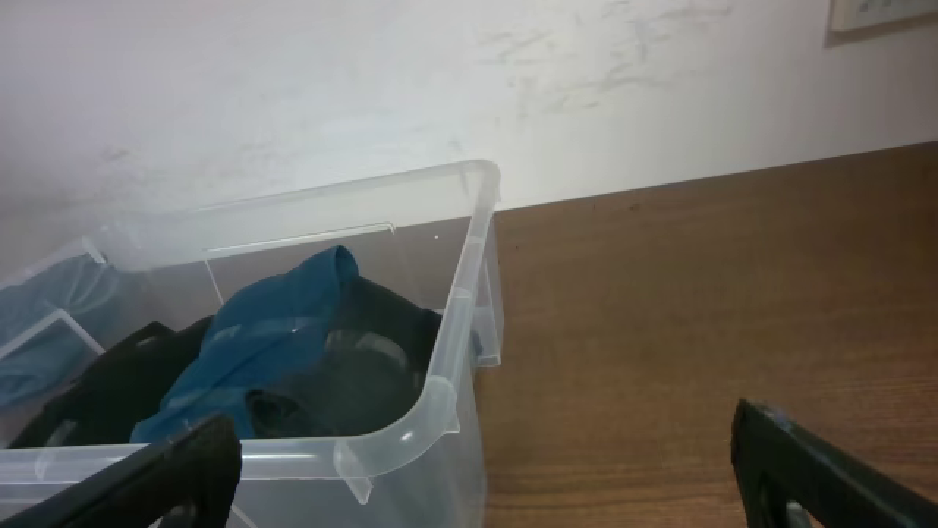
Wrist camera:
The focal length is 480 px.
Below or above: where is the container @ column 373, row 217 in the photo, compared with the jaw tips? Above
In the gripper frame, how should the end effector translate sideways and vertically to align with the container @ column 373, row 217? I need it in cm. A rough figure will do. Left 8 centimetres, then down 6 centimetres
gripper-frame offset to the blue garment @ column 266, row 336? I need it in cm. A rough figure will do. Left 14 centimetres, then down 12 centimetres, then forward 21 centimetres
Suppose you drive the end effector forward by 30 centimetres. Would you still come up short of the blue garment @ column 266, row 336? No
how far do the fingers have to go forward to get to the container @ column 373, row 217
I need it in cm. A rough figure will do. 31 centimetres
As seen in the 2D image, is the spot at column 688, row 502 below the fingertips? Yes
